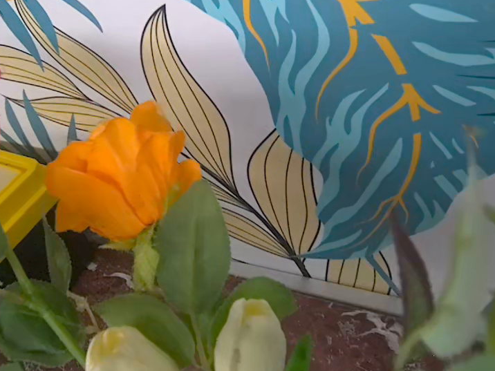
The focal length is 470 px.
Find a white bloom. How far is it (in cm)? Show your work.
Position in the image: (249, 343)
Edges: (215, 342), (285, 356)
Apparent size = √((285 − 215)² + (356 − 342)²) = 71 px
Physical size ≈ 3.0 cm
Depth = focal length × physical size / apparent size = 470 × 3.0 / 71 = 19.9 cm
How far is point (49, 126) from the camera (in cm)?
67.3
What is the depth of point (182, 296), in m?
0.220
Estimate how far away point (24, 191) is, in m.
0.594
